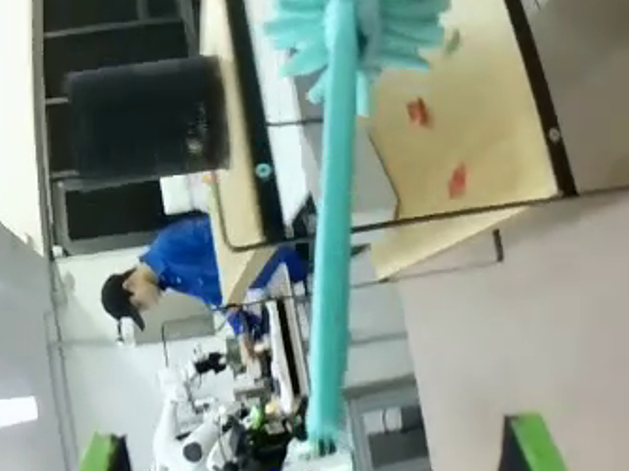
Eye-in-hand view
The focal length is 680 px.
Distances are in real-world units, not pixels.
Query: what is distance between the spot at pixel [117, 125] and the spot at pixel [586, 451]
Roughly is fine. Don't use digits.
Result: Fifty-seven centimetres.
Query: Which lies at the greater depth: the spot at pixel [586, 451] or the spot at pixel [157, 353]?
Result: The spot at pixel [157, 353].
Query: Depth reading at the spot at pixel [117, 125]? Roughly is fine. Don't use digits.
Result: Forty-three centimetres.
Query: Give me the depth of the spot at pixel [4, 200]. Roughly is fine. Don't use digits.
Result: Five hundred fifty-two centimetres.
